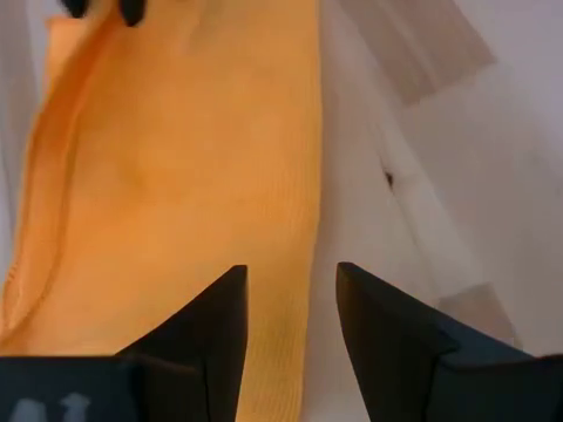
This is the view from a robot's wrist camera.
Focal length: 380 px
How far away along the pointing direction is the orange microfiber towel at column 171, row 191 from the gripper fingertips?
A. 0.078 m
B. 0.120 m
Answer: A. 0.078 m
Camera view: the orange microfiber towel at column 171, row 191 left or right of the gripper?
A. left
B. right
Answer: A. left
